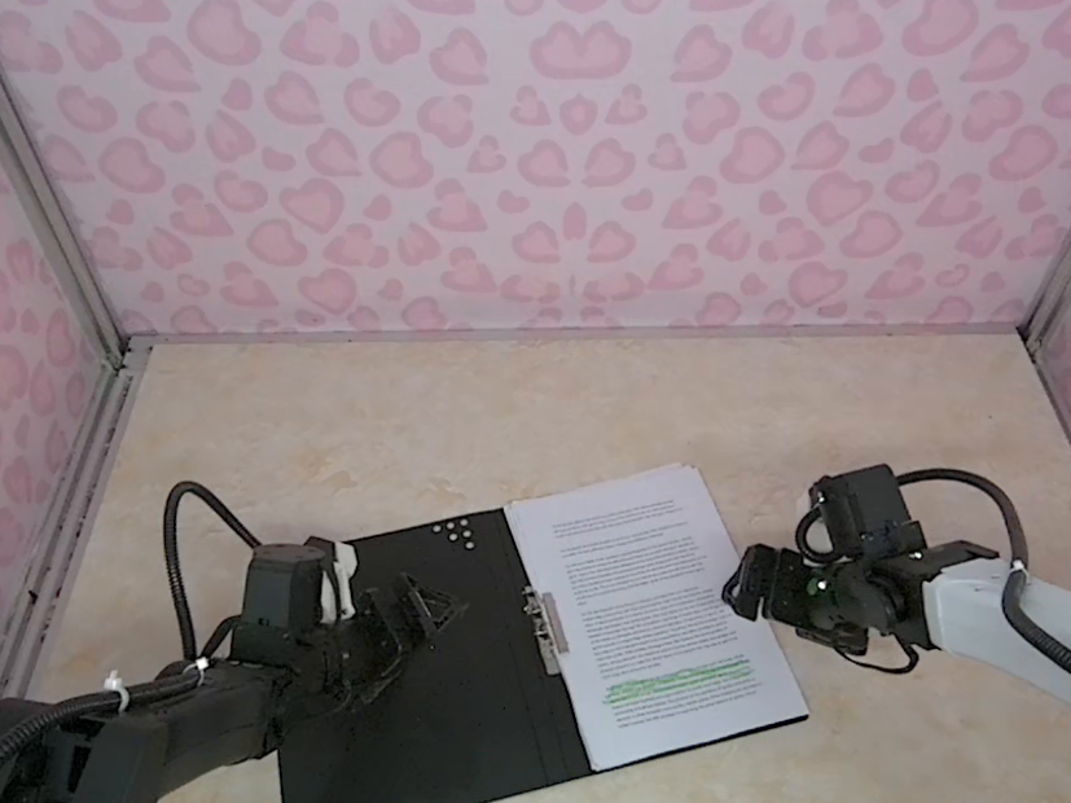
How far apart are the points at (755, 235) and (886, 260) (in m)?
0.17
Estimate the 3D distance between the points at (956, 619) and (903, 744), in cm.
30.2
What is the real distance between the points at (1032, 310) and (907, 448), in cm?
29.2
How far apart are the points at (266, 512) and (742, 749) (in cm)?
55.7
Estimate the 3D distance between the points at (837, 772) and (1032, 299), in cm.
69.9
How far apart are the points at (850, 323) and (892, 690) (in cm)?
52.1
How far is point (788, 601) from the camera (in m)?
0.85
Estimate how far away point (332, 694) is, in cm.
80.4
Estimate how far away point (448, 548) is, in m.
1.04
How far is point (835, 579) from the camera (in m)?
0.81
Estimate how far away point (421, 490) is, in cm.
108.7
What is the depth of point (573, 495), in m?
1.09
